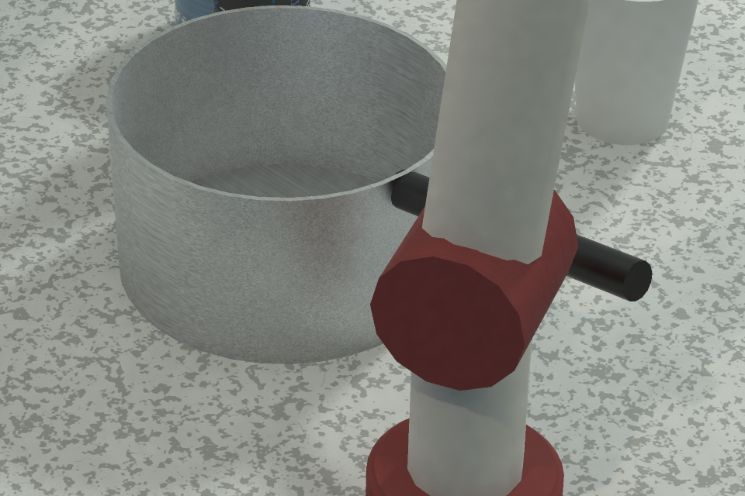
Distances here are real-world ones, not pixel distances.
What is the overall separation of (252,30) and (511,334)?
0.395 meters

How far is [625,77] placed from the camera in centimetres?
161.8

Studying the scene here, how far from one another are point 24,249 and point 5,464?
0.192 meters

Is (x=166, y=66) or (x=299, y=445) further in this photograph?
(x=166, y=66)

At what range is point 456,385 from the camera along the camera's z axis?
126.8 centimetres

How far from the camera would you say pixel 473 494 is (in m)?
1.327

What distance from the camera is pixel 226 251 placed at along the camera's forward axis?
142.9 centimetres

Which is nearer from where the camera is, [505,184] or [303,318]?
[505,184]

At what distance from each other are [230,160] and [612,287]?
369mm

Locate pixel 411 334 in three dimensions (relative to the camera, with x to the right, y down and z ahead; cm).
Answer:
(1.9, 4.2, 126.0)

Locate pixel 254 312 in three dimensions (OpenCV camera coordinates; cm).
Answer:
(-6.5, 3.6, 145.2)

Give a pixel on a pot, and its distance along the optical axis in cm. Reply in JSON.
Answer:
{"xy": [281, 139], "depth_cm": 161.3}

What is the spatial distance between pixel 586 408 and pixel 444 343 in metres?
0.213

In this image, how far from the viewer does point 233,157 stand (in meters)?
1.614

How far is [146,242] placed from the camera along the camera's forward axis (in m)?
1.464

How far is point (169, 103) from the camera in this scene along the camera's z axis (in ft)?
5.126

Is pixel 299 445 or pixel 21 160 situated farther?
pixel 21 160

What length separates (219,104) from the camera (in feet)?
5.208
